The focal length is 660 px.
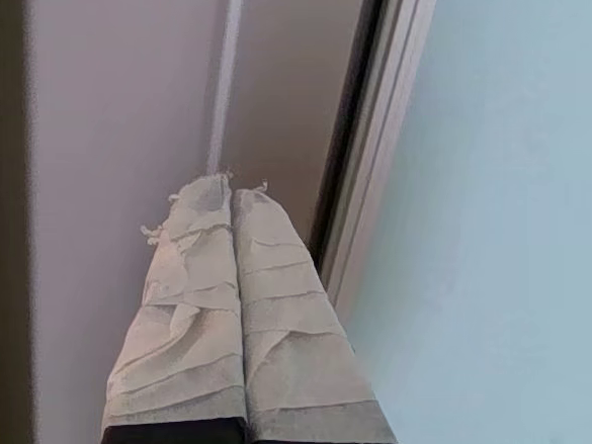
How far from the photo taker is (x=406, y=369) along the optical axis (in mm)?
355

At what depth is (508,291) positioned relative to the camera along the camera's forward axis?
32.3 centimetres

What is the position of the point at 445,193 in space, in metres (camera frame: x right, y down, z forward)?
(0.065, -0.013, 0.313)

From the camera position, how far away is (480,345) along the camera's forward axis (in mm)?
338

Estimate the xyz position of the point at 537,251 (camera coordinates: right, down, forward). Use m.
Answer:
(0.103, 0.013, 0.313)

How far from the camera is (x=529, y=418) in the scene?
35.1cm

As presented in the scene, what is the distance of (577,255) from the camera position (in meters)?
0.309

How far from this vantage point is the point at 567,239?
0.307m

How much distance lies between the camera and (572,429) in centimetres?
35.0

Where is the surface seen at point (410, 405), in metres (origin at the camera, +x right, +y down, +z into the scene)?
(0.058, 0.097, 0.364)

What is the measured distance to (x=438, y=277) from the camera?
329mm

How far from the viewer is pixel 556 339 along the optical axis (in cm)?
32.9
